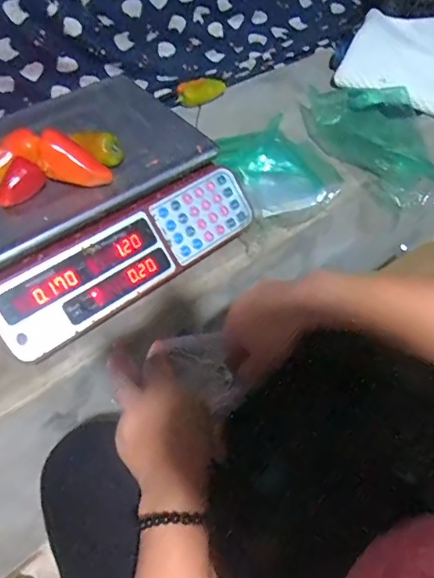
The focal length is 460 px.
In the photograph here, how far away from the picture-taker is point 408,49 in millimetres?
884

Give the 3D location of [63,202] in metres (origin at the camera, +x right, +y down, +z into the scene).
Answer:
(-0.180, -0.102, 0.544)

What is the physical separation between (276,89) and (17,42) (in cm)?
46.6

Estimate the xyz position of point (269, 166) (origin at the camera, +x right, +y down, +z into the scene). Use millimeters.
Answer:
(80, -185, 700)

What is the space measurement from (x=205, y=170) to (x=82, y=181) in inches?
6.27

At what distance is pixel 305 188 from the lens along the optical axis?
2.286 ft

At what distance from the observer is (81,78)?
751mm

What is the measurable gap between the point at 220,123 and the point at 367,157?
0.28 metres

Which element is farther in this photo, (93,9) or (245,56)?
(245,56)

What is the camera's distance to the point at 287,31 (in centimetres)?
96.0

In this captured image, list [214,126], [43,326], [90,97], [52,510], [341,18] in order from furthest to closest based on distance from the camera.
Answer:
[341,18], [214,126], [90,97], [43,326], [52,510]

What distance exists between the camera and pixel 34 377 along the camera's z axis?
20.06 inches

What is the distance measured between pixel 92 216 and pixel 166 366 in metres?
0.22

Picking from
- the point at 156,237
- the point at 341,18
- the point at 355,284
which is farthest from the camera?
the point at 341,18

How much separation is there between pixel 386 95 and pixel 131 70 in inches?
17.71

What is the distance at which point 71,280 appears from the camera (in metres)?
0.51

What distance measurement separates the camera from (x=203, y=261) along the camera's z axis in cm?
59.7

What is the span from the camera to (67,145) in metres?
0.52

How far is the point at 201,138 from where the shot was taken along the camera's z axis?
60.9cm

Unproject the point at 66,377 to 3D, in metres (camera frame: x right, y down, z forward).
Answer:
(-0.168, 0.098, 0.514)

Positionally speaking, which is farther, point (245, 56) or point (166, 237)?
point (245, 56)

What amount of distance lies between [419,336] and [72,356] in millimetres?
365

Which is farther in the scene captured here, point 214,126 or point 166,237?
point 214,126
